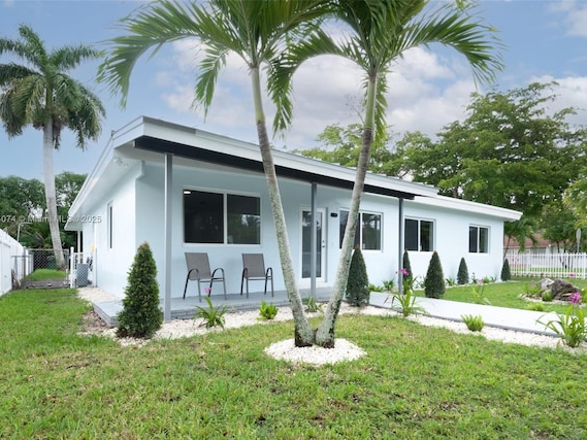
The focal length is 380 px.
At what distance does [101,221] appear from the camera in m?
12.1

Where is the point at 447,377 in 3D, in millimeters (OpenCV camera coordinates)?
(1415, 1453, 3503)

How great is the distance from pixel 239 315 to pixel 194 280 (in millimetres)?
1426

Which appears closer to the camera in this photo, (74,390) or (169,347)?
(74,390)

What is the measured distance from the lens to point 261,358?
3978 mm

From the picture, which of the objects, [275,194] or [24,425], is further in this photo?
[275,194]

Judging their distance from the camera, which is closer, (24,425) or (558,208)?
(24,425)

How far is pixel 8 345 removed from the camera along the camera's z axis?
458 centimetres

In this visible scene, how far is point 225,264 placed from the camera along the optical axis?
309 inches

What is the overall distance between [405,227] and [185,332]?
8302mm

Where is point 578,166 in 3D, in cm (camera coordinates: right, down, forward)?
(1389, -262, 1847)

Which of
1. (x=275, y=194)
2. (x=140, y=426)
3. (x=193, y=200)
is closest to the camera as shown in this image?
(x=140, y=426)

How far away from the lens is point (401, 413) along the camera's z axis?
2.80 metres

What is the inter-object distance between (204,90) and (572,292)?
9.35 meters

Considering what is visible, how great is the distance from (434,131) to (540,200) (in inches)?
267

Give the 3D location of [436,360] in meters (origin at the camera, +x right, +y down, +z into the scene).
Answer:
(1.52, 1.48, 4.02)

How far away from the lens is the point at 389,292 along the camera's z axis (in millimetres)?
9598

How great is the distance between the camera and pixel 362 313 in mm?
6795

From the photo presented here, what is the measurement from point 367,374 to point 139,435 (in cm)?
195

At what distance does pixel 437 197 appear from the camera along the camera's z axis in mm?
11195

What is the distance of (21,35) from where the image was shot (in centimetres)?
1744

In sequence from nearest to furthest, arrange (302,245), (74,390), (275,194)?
(74,390) → (275,194) → (302,245)

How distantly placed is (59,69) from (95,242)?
369 inches
